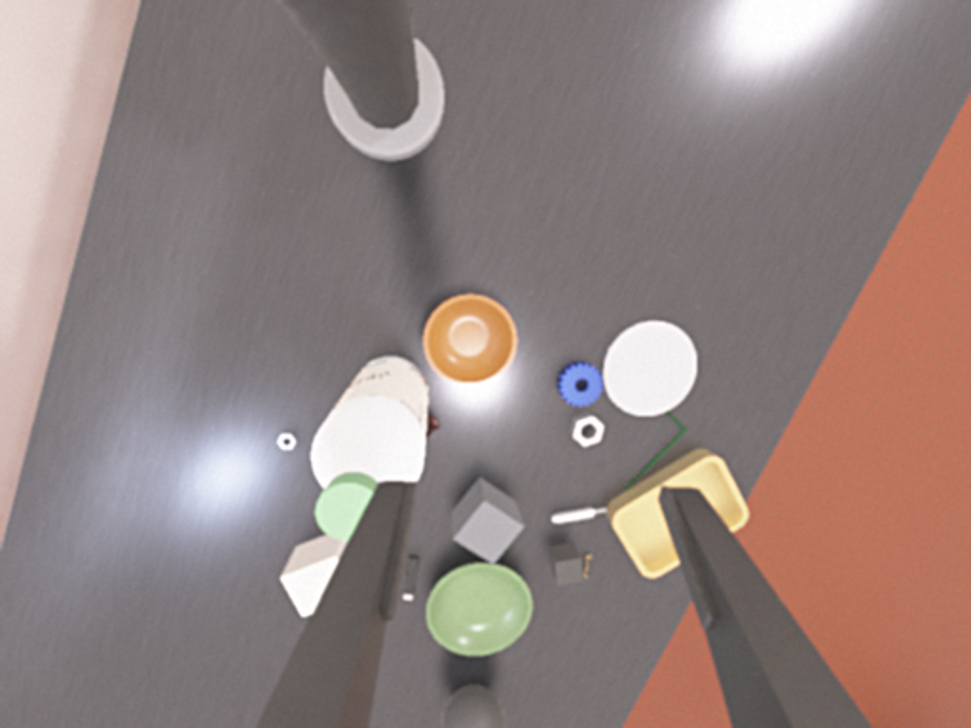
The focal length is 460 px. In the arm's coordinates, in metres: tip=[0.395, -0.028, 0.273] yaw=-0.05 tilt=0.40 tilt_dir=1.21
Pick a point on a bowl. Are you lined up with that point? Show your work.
Bowl: at (469, 340)
Where the gripper would land: (463, 322)
Gap right in the image ≈ 0.006 m
Gap up in the image ≈ -0.016 m
Image right, in the arm's axes = (cos(yaw), sin(yaw)) = (cos(-0.05), sin(-0.05)) = (0.999, -0.050)
Image up, in the arm's axes = (-sin(yaw), cos(yaw)) = (0.050, 0.999)
Move = gap right × image right + gap up × image up = 0.006 × (0.999, -0.050) + (-0.016) × (0.050, 0.999) = (0.005, -0.016) m
New position = tip + move = (0.395, -0.028) + (0.005, -0.016) = (0.400, -0.044) m
Distance to move = √(0.005² + (-0.016)²) = 0.017 m
Lined up (within 0.02 m)? 0.017 < 0.02, so yes
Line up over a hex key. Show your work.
Hex key: at (662, 450)
Where the gripper would land: (463, 322)
Gap right in the image ≈ 0.200 m
Gap up in the image ≈ -0.128 m
Image right, in the arm's axes = (cos(yaw), sin(yaw)) = (cos(-0.05), sin(-0.05)) = (0.999, -0.050)
Image up, in the arm's axes = (-sin(yaw), cos(yaw)) = (0.050, 0.999)
Move = gap right × image right + gap up × image up = 0.200 × (0.999, -0.050) + (-0.128) × (0.050, 0.999) = (0.193, -0.138) m
New position = tip + move = (0.395, -0.028) + (0.193, -0.138) = (0.588, -0.166) m
Distance to move = √(0.193² + (-0.138)²) = 0.237 m
Lined up before the move (within 0.02 m)? 0.237 ≥ 0.02, so no
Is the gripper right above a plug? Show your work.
Plug: at (575, 514)
Where the gripper would land: (463, 322)
Gap right in the image ≈ 0.112 m
Gap up in the image ≈ -0.191 m
Image right, in the arm's axes = (cos(yaw), sin(yaw)) = (cos(-0.05), sin(-0.05)) = (0.999, -0.050)
Image up, in the arm's axes = (-sin(yaw), cos(yaw)) = (0.050, 0.999)
Move = gap right × image right + gap up × image up = 0.112 × (0.999, -0.050) + (-0.191) × (0.050, 0.999) = (0.102, -0.196) m
New position = tip + move = (0.395, -0.028) + (0.102, -0.196) = (0.497, -0.224) m
Distance to move = √(0.102² + (-0.196)²) = 0.221 m
Lined up (within 0.02 m)? 0.221 ≥ 0.02, so no
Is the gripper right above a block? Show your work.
Block: at (486, 520)
Where the gripper would land: (463, 322)
Gap right in the image ≈ 0.019 m
Gap up in the image ≈ -0.170 m
Image right, in the arm's axes = (cos(yaw), sin(yaw)) = (cos(-0.05), sin(-0.05)) = (0.999, -0.050)
Image up, in the arm's axes = (-sin(yaw), cos(yaw)) = (0.050, 0.999)
Move = gap right × image right + gap up × image up = 0.019 × (0.999, -0.050) + (-0.170) × (0.050, 0.999) = (0.010, -0.171) m
New position = tip + move = (0.395, -0.028) + (0.010, -0.171) = (0.405, -0.199) m
Distance to move = √(0.010² + (-0.171)²) = 0.171 m
Lined up (within 0.02 m)? 0.171 ≥ 0.02, so no
